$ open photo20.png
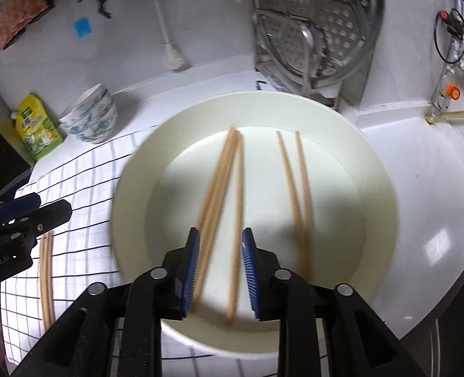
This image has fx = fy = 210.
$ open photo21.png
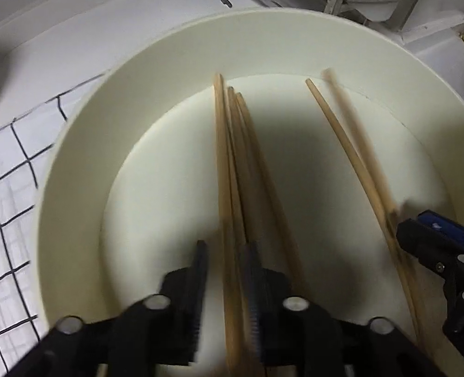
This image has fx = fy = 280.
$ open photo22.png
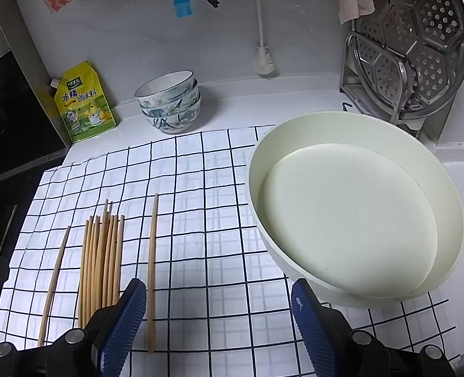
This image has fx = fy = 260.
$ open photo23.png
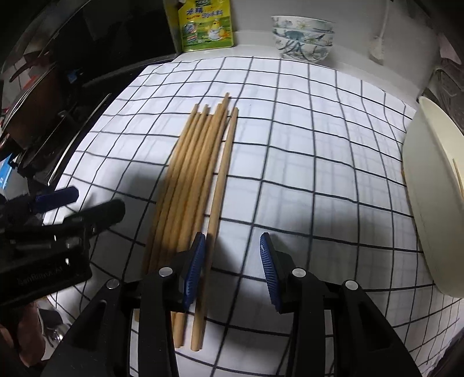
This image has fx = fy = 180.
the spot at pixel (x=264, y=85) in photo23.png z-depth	21.5 cm
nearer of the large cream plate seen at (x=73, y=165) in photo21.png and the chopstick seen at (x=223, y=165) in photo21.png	the large cream plate
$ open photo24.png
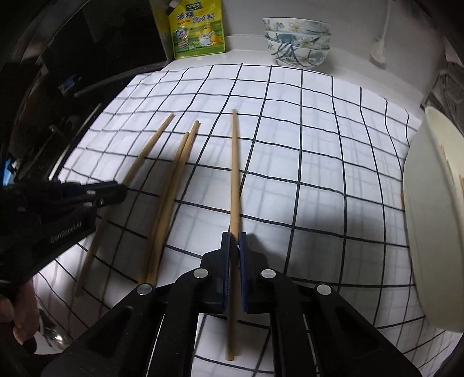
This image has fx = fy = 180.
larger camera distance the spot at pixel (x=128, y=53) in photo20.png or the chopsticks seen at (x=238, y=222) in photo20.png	the spot at pixel (x=128, y=53) in photo20.png
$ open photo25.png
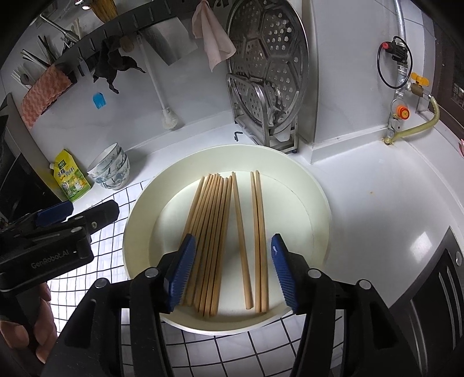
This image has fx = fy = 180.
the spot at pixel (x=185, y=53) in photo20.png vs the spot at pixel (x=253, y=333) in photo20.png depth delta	22.8 cm
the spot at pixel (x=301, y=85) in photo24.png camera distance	20.3 cm
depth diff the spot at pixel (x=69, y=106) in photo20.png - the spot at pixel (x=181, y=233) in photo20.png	10.1 cm
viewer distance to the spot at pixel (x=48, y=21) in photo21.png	25.3 cm
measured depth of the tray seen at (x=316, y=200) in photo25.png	23.1 cm
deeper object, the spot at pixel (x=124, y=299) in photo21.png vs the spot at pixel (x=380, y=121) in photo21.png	the spot at pixel (x=380, y=121) in photo21.png
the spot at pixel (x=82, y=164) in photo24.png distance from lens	18.2 cm
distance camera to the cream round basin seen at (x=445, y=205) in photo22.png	28.1 cm
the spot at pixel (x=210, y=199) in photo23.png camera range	14.8 cm
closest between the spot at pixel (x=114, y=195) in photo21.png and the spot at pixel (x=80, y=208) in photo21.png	the spot at pixel (x=80, y=208) in photo21.png
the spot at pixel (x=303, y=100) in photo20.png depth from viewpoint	24.0 cm
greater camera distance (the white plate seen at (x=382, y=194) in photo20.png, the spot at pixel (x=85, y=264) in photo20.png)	the spot at pixel (x=85, y=264) in photo20.png
